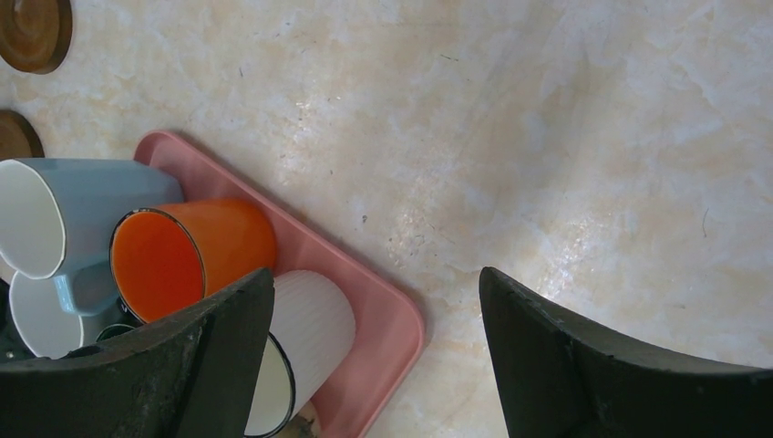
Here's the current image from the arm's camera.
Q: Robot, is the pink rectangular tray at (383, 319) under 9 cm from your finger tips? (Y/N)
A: N
